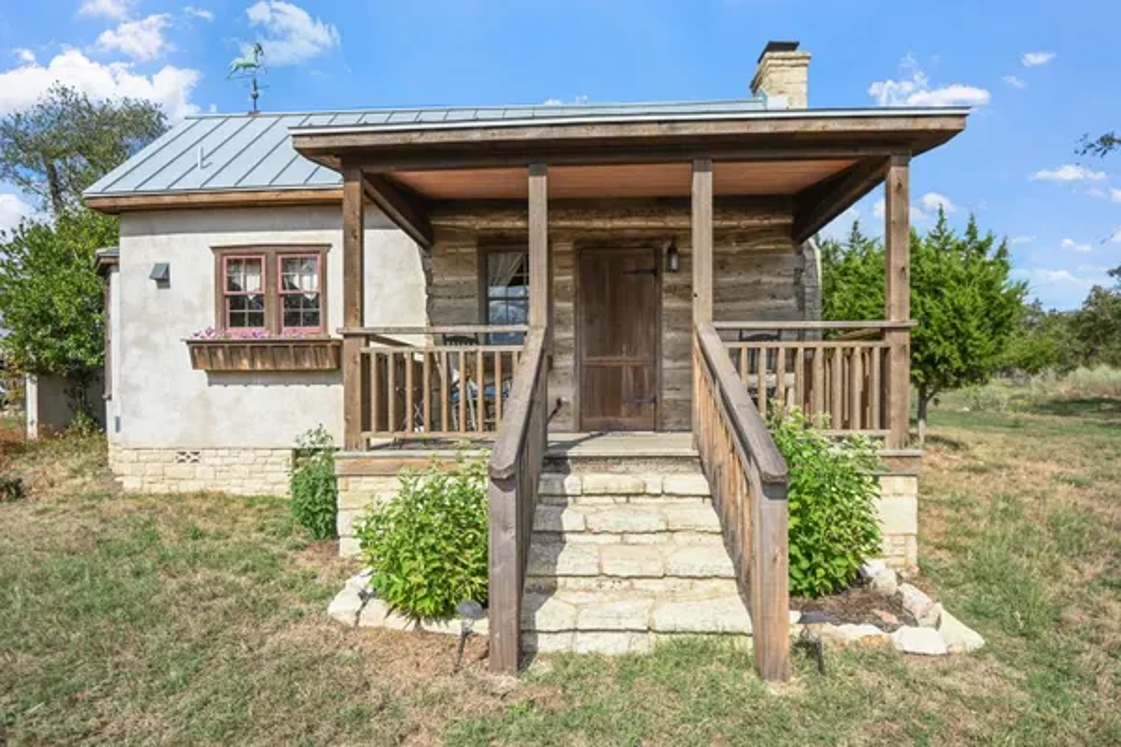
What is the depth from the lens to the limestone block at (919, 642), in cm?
343.9
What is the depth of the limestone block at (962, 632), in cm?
353.9
